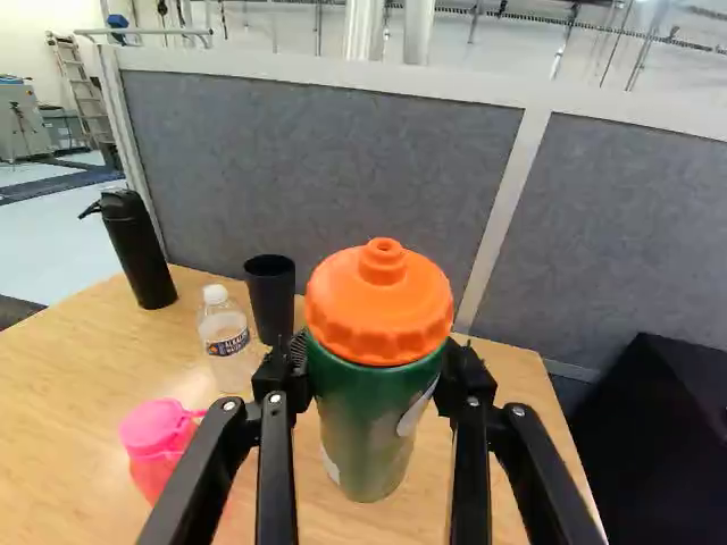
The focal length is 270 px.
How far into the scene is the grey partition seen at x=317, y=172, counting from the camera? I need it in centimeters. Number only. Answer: 57.0
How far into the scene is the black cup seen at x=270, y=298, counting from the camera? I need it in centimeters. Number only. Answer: 47.8
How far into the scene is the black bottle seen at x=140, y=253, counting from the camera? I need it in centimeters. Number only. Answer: 53.2
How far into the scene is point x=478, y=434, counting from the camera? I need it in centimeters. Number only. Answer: 10.9
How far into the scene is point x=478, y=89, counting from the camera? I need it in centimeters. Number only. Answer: 44.2
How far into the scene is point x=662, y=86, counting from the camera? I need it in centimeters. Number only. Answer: 343.7
